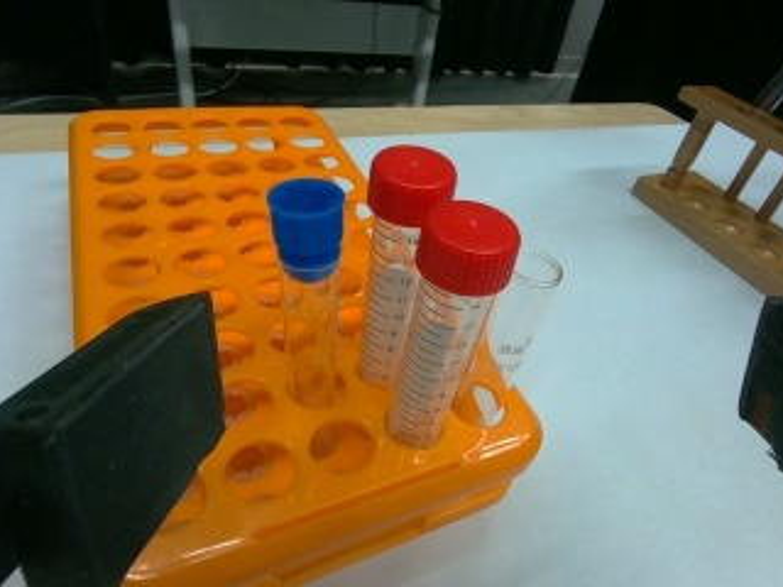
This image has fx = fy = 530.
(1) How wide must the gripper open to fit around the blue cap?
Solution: 1.5 cm
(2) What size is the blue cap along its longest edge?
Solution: 2.3 cm
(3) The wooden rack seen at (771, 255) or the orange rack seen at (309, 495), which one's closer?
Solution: The orange rack
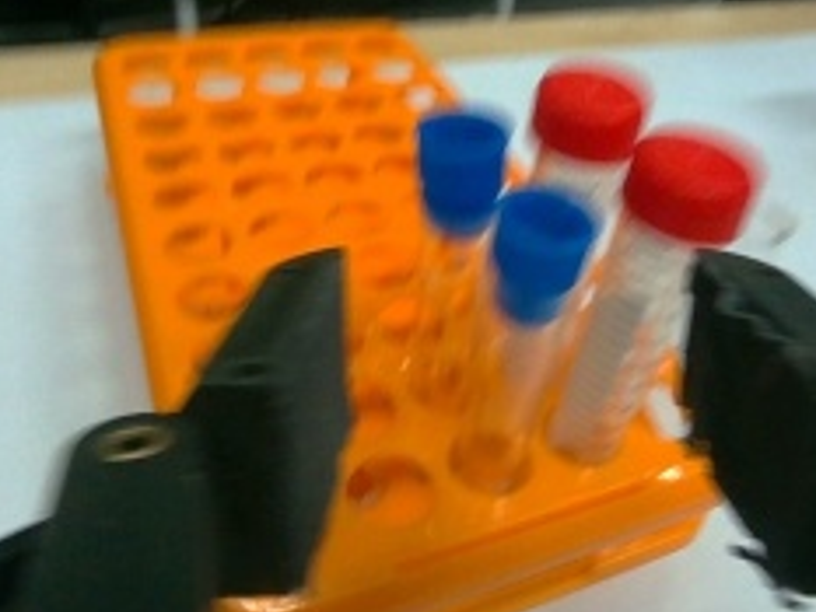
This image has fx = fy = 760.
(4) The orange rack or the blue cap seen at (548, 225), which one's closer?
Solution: The blue cap
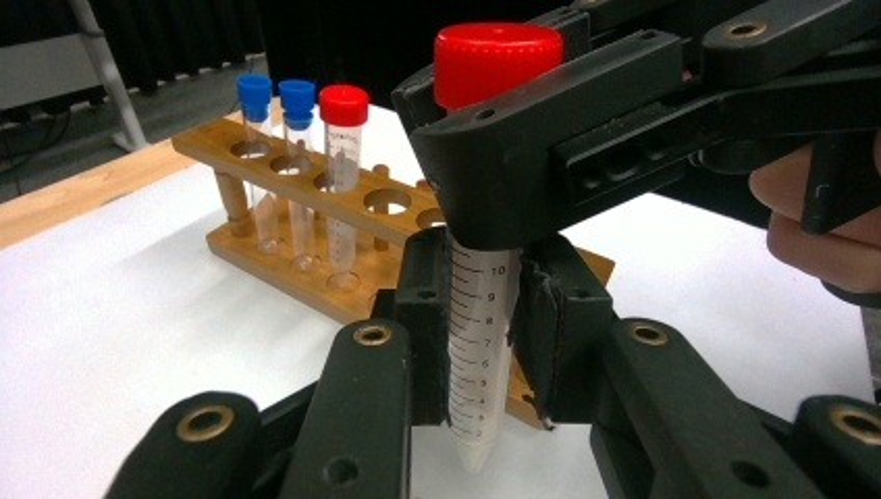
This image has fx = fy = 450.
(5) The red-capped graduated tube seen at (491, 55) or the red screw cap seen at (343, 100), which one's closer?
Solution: The red-capped graduated tube
